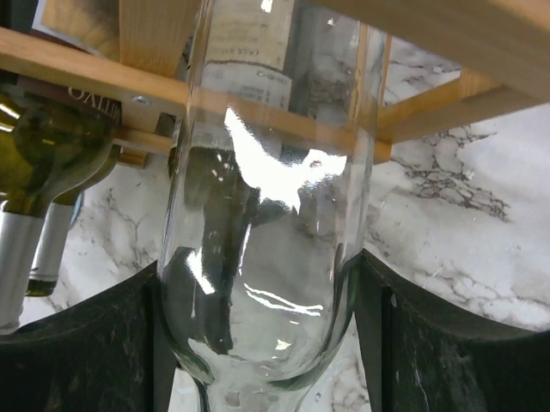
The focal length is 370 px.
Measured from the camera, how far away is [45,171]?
7.03 inches

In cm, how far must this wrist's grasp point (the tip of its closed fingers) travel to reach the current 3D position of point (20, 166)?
12.4

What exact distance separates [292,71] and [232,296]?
0.067 m

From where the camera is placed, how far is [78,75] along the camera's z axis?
0.452 ft

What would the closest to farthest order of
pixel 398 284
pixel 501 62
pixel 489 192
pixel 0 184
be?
pixel 501 62 < pixel 398 284 < pixel 0 184 < pixel 489 192

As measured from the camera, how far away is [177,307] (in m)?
0.108

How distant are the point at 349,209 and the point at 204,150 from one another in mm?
47

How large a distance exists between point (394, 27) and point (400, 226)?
0.194 metres

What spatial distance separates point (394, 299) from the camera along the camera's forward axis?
89 mm

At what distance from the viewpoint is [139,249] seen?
34.3 cm

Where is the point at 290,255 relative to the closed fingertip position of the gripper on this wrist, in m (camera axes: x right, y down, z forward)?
(0.006, -0.005, -0.041)

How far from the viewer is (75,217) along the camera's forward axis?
382 millimetres

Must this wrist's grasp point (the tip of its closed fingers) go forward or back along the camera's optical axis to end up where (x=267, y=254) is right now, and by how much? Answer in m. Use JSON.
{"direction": "back", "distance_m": 0.042}

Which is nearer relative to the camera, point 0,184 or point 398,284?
point 398,284

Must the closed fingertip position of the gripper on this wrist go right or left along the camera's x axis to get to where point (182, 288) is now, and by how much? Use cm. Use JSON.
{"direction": "left", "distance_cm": 2.5}

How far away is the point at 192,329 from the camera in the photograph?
0.106 metres

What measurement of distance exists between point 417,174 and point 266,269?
0.595 ft

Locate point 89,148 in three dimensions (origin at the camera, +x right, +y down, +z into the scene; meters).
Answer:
(-0.092, -0.029, 0.188)

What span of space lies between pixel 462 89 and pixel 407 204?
0.143 meters

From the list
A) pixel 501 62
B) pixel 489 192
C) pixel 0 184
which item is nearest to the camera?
pixel 501 62

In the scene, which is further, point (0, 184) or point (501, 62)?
point (0, 184)

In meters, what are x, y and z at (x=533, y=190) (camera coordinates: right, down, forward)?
(0.159, -0.010, 0.224)

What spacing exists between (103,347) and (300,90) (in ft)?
0.267

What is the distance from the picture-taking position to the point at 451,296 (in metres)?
0.233

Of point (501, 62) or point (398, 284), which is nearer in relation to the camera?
point (501, 62)

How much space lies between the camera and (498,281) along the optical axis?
0.224m

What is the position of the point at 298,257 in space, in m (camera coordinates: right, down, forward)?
(0.007, 0.015, 0.109)
